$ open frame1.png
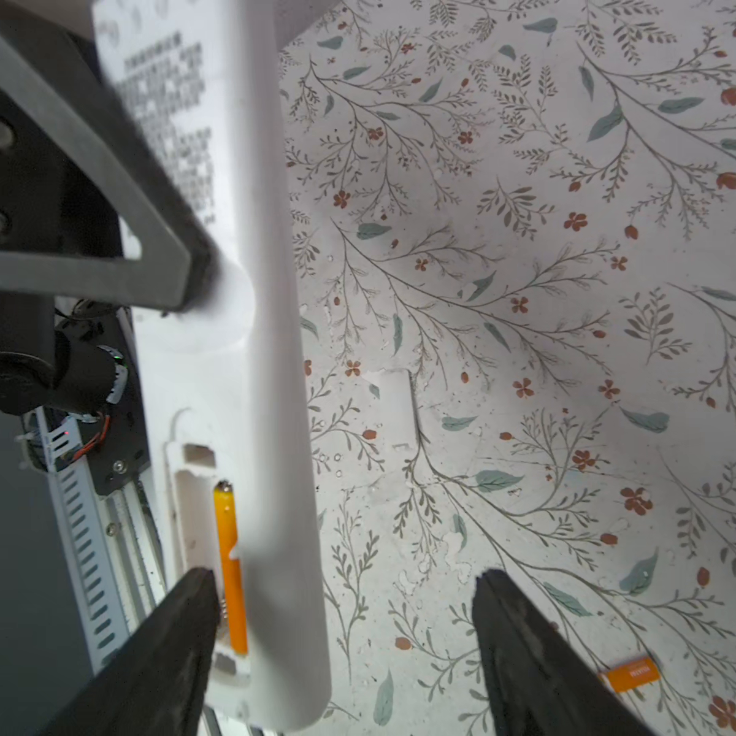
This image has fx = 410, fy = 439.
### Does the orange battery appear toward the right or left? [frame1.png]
Left

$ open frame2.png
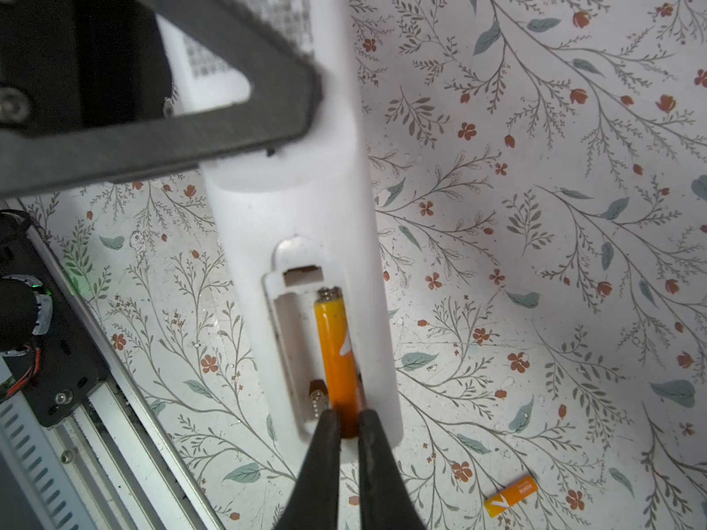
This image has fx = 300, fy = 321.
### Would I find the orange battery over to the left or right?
Right

